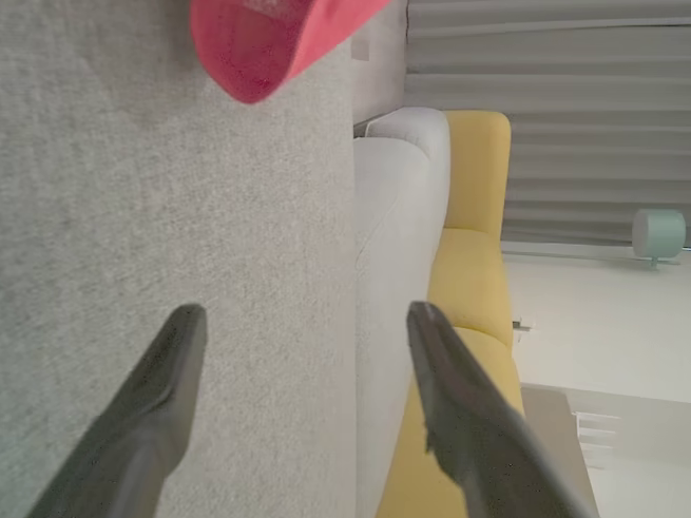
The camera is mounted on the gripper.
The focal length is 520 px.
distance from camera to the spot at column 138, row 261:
5.0 inches.
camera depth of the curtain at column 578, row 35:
133.2 inches.
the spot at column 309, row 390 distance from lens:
10.6 inches.
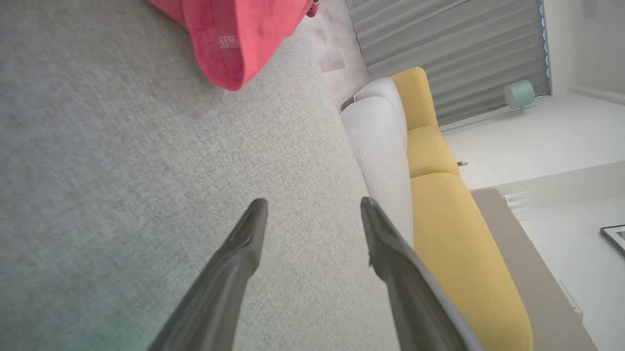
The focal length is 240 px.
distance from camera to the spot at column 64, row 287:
2.9 inches.
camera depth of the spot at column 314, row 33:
62.7 inches.
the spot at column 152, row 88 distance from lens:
4.3 inches.
